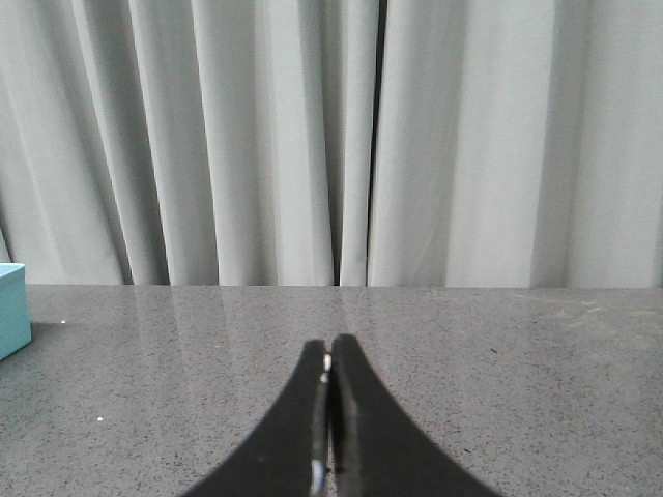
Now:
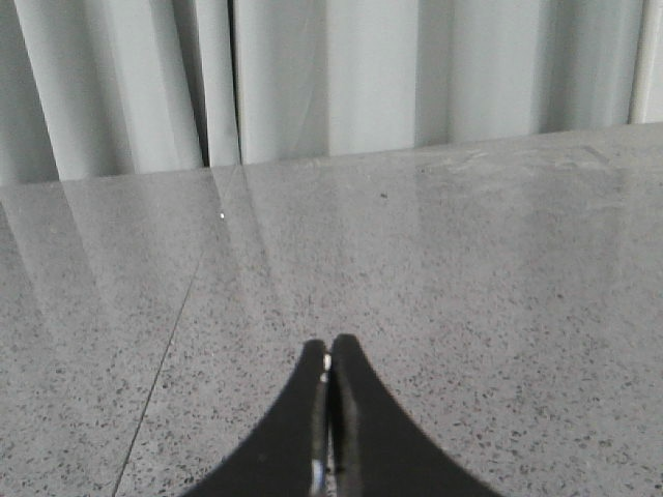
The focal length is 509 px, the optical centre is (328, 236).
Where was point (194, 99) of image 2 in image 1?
[333, 230]
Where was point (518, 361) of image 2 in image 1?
out of view
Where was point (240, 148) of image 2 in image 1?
[367, 273]
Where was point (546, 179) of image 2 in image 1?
[658, 354]
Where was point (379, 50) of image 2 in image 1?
[500, 201]
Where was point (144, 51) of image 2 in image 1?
[299, 193]
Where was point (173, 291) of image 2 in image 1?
hidden
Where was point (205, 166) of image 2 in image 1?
[335, 285]
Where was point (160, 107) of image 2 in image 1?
[305, 236]
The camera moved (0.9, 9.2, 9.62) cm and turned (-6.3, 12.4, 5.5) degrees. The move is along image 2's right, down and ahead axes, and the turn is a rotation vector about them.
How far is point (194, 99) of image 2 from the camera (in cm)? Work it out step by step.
Match in image 1: (333, 230)
Lens distortion: small
Without the rotation = (333, 230) rotated by (6.3, -12.4, -5.5) degrees = (218, 178)
Disparity in y = 178 - 99 = 79 px
Pixels from centre = 178 - 236 = -58 px
Depth = (focal length · move down - pixels from centre · move ahead) / disparity = (509 · 9.2 - (-58) · 9.62) / 79 = (4682.8 - (-557.96)) / 79 = 5240.76 / 79 = 66.3 cm
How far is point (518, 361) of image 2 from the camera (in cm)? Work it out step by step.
Match in image 1: out of view, so can't triangulate
Depth by eye ≈ 26.2 cm
